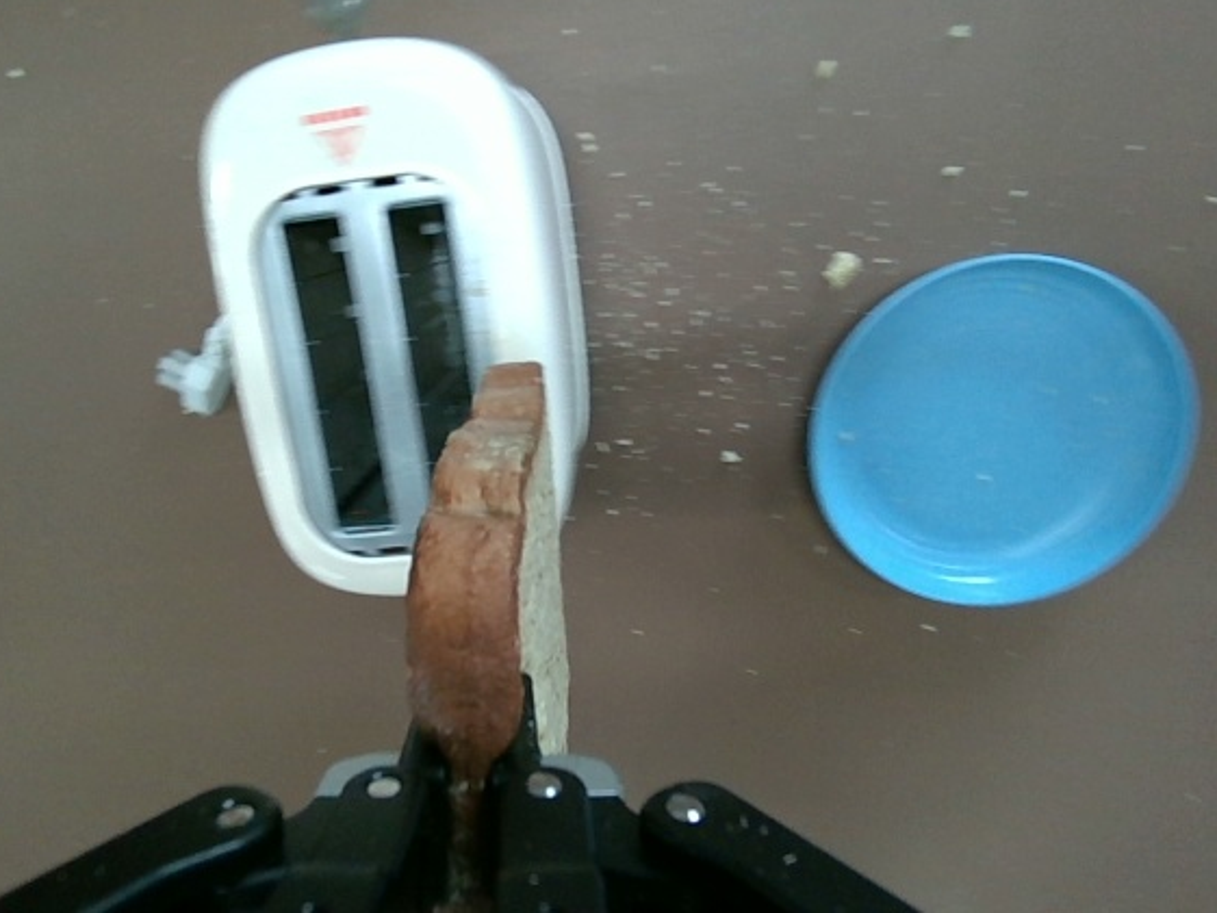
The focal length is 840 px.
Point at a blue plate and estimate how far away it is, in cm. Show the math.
Location: (1005, 426)
Opposite edges: (1004, 256), (1004, 603)
Size in pixels = 603 - 256 = 347 px
Real size ≈ 19.6 cm
Distance = focal length * real size / size in pixels = 840 * 19.6 / 347 = 47.4 cm
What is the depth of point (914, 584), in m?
0.48
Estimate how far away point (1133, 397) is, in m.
0.45
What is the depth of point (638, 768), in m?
0.55
